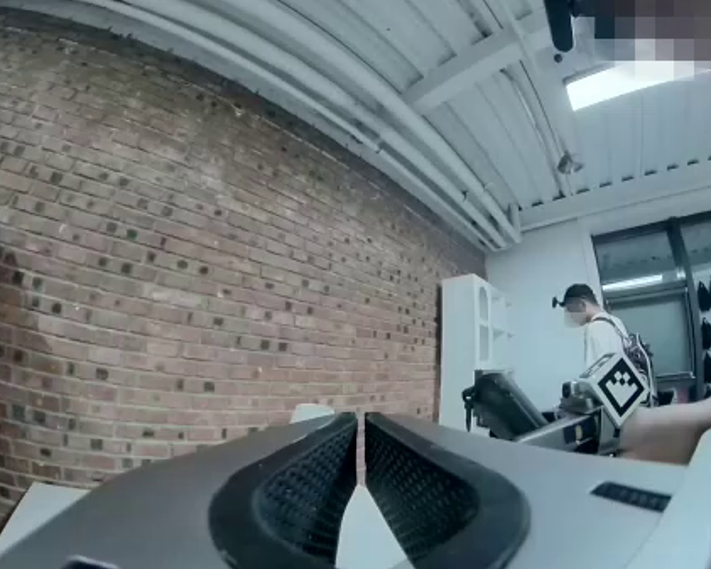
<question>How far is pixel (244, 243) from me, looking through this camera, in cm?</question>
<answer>100.6 cm, roughly.</answer>
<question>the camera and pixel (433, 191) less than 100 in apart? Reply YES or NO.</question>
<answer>YES</answer>
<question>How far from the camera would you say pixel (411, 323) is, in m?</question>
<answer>It's about 1.657 m away.</answer>
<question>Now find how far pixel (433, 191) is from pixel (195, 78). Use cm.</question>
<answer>It comes to 169.9 cm.</answer>
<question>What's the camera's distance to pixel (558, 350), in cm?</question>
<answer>Approximately 198.1 cm.</answer>
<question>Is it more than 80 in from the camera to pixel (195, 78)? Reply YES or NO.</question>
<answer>NO</answer>
